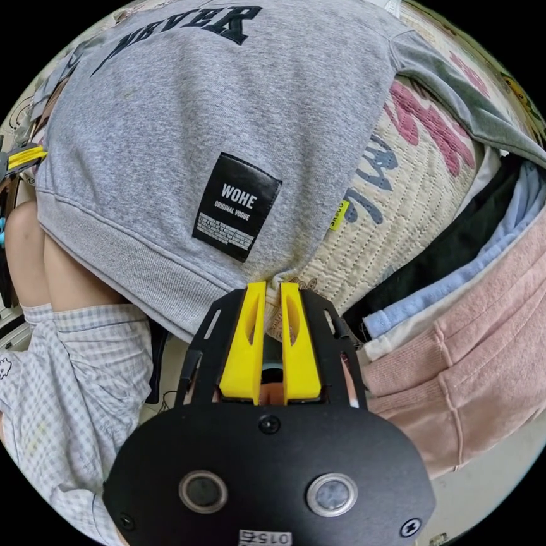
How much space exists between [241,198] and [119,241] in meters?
0.165

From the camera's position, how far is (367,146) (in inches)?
6.21

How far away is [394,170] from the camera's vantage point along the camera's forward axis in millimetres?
158

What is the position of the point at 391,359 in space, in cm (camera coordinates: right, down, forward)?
(11.6, 8.2, 13.8)

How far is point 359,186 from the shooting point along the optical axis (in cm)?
16.7

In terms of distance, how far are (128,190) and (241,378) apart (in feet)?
0.764

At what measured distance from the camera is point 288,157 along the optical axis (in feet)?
0.483

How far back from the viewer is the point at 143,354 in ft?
1.338

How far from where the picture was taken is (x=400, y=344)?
0.457ft

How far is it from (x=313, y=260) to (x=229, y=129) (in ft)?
0.519

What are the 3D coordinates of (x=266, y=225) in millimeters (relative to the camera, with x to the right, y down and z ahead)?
(-6, -45, 167)

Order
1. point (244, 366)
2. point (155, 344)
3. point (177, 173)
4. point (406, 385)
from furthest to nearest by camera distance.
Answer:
point (155, 344)
point (177, 173)
point (406, 385)
point (244, 366)

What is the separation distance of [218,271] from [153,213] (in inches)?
3.99

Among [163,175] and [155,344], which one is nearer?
[163,175]

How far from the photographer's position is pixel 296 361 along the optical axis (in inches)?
2.64

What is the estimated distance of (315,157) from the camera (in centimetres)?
14.2

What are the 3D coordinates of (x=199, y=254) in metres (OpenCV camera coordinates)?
(-0.079, -0.020, 0.182)

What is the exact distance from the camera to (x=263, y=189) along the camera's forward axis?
15.5 cm

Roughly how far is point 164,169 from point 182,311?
0.529 feet

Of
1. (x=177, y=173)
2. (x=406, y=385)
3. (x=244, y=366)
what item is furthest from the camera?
(x=177, y=173)

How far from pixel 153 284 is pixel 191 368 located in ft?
0.545

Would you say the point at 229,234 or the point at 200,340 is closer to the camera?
the point at 200,340

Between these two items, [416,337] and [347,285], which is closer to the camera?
[416,337]
